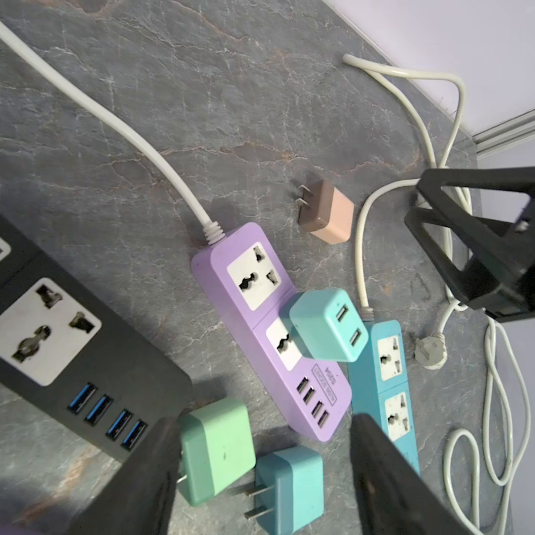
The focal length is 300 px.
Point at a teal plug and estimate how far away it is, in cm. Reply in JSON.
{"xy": [288, 493], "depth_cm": 20.3}
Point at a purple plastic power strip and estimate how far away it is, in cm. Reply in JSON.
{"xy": [312, 415], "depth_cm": 22.0}
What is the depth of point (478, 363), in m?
0.455
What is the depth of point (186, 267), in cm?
21.3
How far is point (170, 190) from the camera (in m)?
0.214
